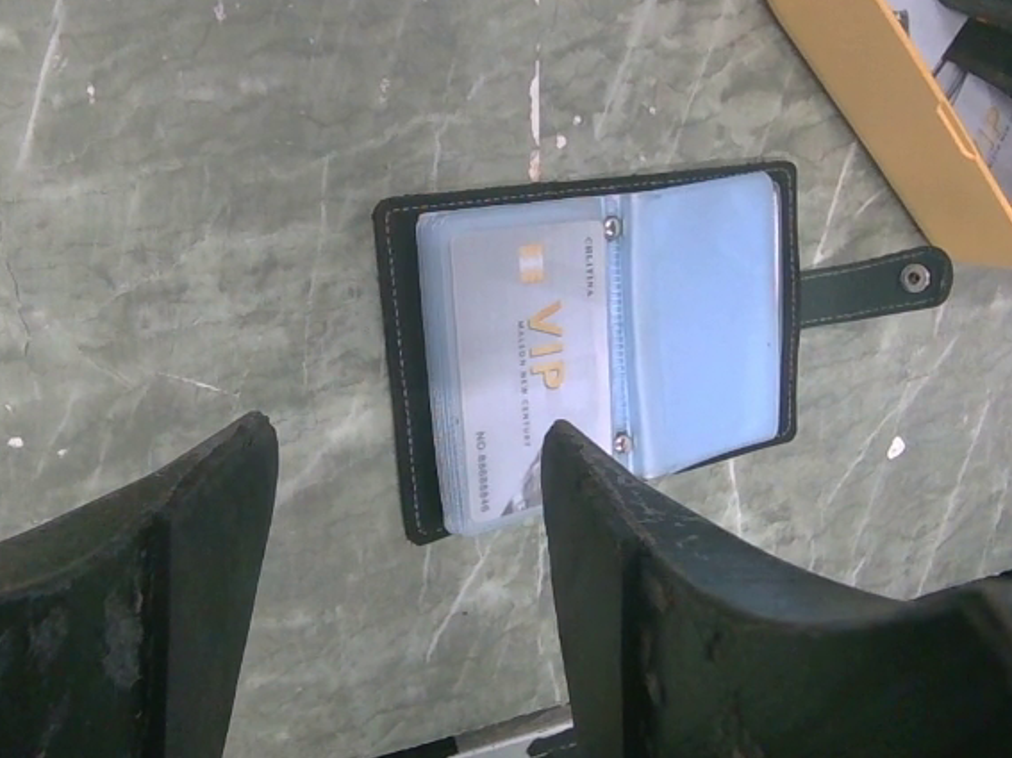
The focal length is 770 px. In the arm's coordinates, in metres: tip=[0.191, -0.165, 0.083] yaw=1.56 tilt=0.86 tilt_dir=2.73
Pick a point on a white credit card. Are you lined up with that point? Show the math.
White credit card: at (527, 270)
Going straight down, the gripper lands at: (305, 369)
Error right in the image ≈ 0.063 m
Error up in the image ≈ 0.029 m
Image right, in the arm's axes = (cos(yaw), sin(yaw)) = (cos(1.56), sin(1.56)) = (0.011, 1.000)
Image up, in the arm's axes = (-sin(yaw), cos(yaw)) = (-1.000, 0.011)
Move = error right · image right + error up · image up = 0.063 · (0.011, 1.000) + 0.029 · (-1.000, 0.011) = (-0.028, 0.063) m
Target = tip + move = (0.191, -0.165) + (-0.028, 0.063) = (0.163, -0.102) m
Distance to move = √((-0.028)² + 0.063²) = 0.069 m
Lined up (within 0.02 m)? 0.069 ≥ 0.02, so no
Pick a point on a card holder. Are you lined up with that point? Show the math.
Card holder: at (670, 343)
Going straight down, the gripper lands at: (305, 369)
Error right in the image ≈ 0.119 m
Error up in the image ≈ 0.004 m
Image right, in the arm's axes = (cos(yaw), sin(yaw)) = (cos(1.56), sin(1.56)) = (0.011, 1.000)
Image up, in the arm's axes = (-sin(yaw), cos(yaw)) = (-1.000, 0.011)
Move = error right · image right + error up · image up = 0.119 · (0.011, 1.000) + 0.004 · (-1.000, 0.011) = (-0.003, 0.119) m
Target = tip + move = (0.191, -0.165) + (-0.003, 0.119) = (0.188, -0.046) m
Distance to move = √((-0.003)² + 0.119²) = 0.119 m
Lined up (within 0.02 m)? 0.119 ≥ 0.02, so no
